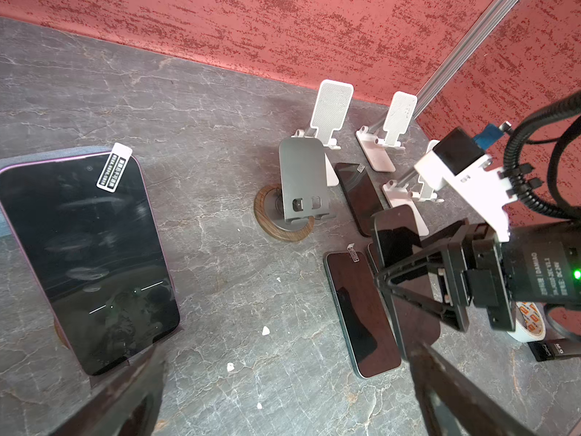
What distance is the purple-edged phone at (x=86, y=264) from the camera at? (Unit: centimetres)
Roughly 16.2 cm from the viewpoint.
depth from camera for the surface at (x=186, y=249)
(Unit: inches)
About 11.2 in.
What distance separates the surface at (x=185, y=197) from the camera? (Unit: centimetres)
The depth is 31.8 cm.
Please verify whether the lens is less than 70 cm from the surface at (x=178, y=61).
yes
